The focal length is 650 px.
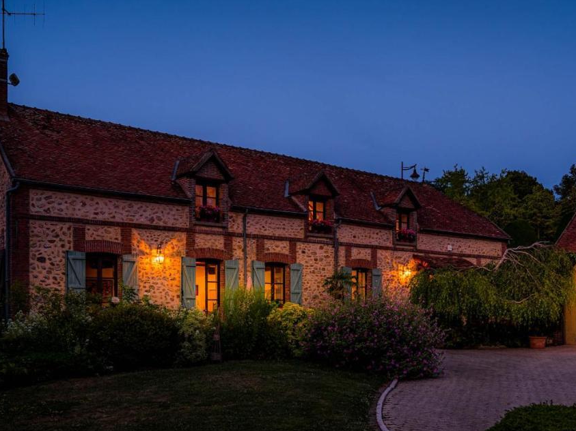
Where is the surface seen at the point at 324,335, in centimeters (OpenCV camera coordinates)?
(76, 248, 1339)

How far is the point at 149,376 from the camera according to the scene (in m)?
11.8

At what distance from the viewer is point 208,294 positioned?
18009 mm

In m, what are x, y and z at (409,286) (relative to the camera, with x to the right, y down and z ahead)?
(3.79, 2.22, 20.10)

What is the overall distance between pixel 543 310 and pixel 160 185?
11.5 m

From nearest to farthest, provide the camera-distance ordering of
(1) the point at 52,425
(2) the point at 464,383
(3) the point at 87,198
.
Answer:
(1) the point at 52,425
(2) the point at 464,383
(3) the point at 87,198

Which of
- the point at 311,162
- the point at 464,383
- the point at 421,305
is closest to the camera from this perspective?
the point at 464,383

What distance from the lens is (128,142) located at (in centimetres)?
1909

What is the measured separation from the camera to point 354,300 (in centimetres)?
1419

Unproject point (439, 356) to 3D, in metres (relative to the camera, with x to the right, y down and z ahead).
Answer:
(3.11, 2.89, 13.20)

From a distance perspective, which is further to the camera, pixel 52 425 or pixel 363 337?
pixel 363 337

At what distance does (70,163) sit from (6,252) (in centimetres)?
282

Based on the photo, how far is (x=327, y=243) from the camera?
2047 centimetres

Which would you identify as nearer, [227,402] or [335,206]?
[227,402]

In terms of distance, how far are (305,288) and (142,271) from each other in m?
5.36

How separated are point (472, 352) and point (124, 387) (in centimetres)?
1086

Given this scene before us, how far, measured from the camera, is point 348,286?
20318mm

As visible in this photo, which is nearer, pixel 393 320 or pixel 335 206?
pixel 393 320

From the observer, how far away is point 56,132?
58.0 feet

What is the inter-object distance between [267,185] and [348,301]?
7.28 metres

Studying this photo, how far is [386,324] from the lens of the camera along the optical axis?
42.6 ft

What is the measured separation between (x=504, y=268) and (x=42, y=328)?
1287 cm

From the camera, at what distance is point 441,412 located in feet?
29.6
